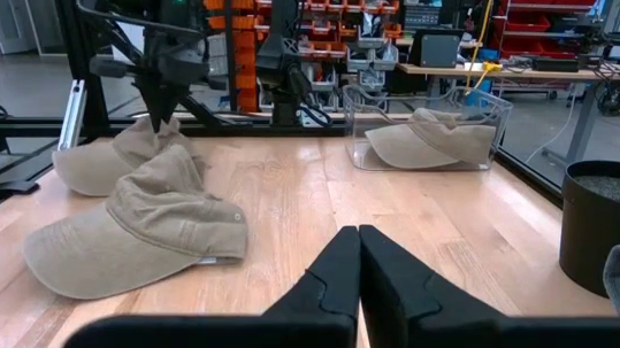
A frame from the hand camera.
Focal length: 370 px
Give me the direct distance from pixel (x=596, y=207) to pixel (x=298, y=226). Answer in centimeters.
28.5 centimeters
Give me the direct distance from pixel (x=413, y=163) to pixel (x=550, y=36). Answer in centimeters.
372.5 centimeters
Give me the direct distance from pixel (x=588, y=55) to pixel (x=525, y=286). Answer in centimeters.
272.9 centimeters
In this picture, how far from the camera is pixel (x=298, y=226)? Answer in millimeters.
430 millimeters
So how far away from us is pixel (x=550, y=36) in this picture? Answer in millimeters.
3396 millimeters
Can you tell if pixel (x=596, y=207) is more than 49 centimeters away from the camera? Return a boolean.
false
